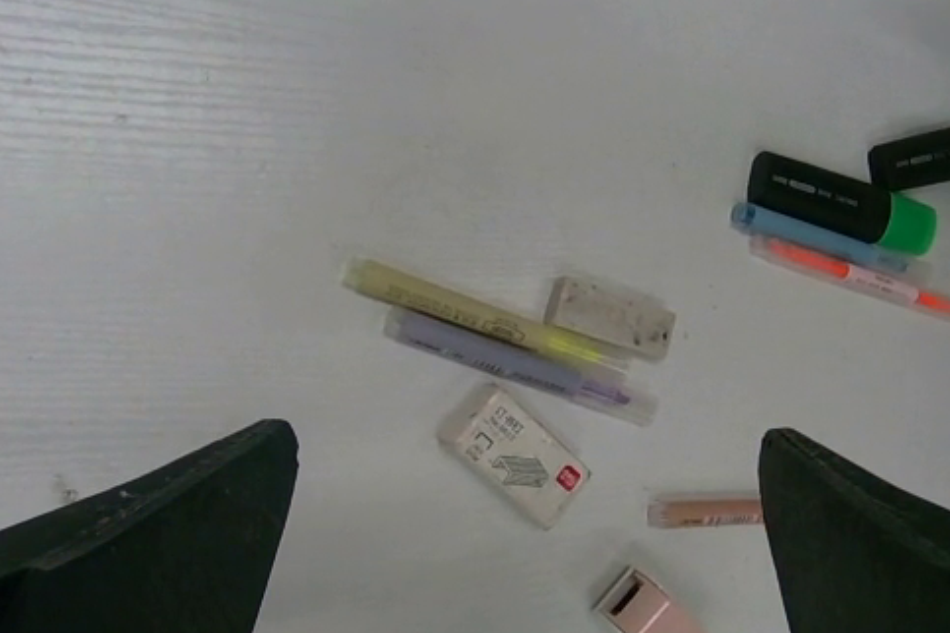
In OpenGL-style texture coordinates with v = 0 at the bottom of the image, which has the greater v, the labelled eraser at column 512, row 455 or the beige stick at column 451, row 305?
the beige stick

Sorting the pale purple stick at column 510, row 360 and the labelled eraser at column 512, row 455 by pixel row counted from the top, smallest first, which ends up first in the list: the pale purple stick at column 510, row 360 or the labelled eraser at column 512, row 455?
the pale purple stick

